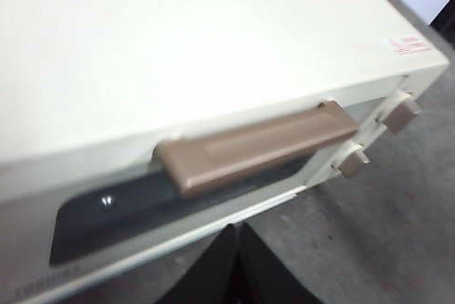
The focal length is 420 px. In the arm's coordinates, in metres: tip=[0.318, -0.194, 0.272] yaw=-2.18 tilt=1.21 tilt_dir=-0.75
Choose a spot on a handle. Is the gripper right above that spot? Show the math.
Handle: at (199, 164)
Spot straight below the gripper: (203, 297)
Error right in the picture ~ -0.004 m
Error up in the picture ~ 0.068 m
Picture right, in the arm's axes = (cos(yaw), sin(yaw)) = (cos(-2.18), sin(-2.18)) = (-0.572, -0.820)
Picture up, in the arm's axes = (-sin(yaw), cos(yaw)) = (0.820, -0.572)
Move = error right * picture right + error up * picture up = -0.004 * (-0.572, -0.820) + 0.068 * (0.820, -0.572) = (0.058, -0.036) m
Goal = tip + move = (0.318, -0.194) + (0.058, -0.036) = (0.376, -0.230) m
Distance to move = sqrt(0.058**2 + (-0.036)**2) = 0.068 m
Lined up (within 0.02 m)? 0.068 >= 0.02, so no
